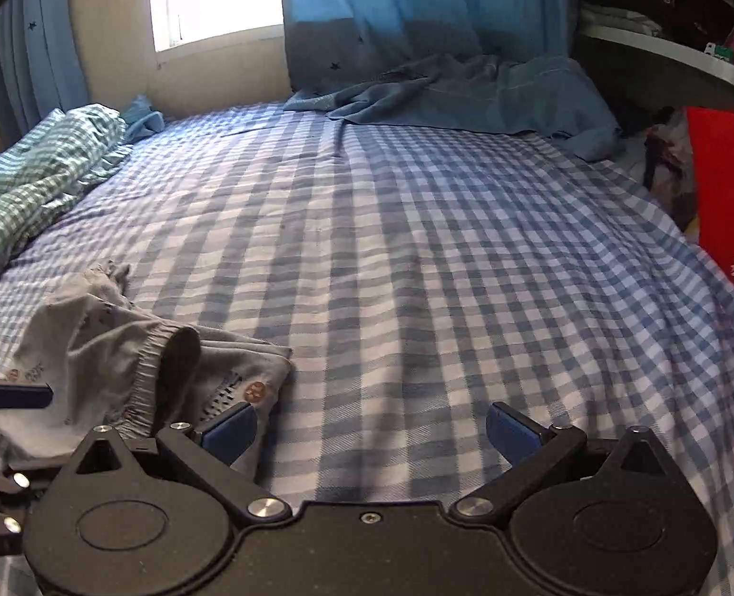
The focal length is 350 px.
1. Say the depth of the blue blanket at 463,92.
about 84.9 cm
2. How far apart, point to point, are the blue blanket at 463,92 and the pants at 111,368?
about 100.3 cm
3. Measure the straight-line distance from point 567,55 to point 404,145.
about 71.1 cm
